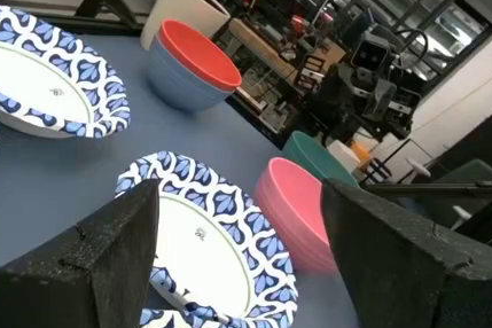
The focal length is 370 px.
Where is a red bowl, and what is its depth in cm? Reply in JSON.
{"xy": [189, 40], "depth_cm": 63.5}
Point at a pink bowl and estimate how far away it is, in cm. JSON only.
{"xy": [304, 236], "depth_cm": 37.5}
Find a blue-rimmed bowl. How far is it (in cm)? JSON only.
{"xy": [57, 85], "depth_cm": 40.5}
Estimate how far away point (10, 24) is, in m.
0.387
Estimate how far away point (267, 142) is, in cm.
73.2
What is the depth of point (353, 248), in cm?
8.7
